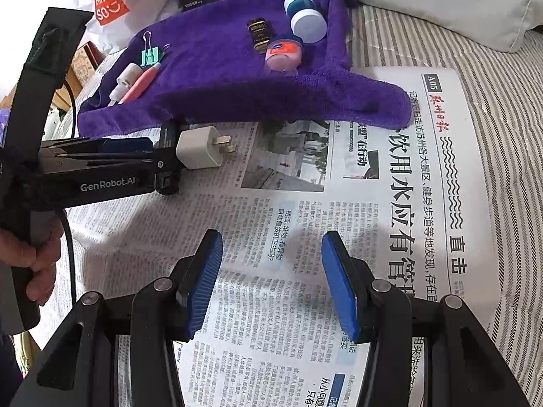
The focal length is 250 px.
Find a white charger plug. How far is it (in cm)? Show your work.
Pixel: (201, 147)
Opposite edges: (175, 150), (231, 144)
Size in the image = sqrt((231 - 175)^2 + (150 - 144)^2) = 56 px
Actual size ≈ 4.4 cm
Distance = focal length * actual size / size in the image = 250 * 4.4 / 56 = 19.6 cm
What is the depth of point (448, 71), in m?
0.169
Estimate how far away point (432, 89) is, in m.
0.169
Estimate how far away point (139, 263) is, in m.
0.169
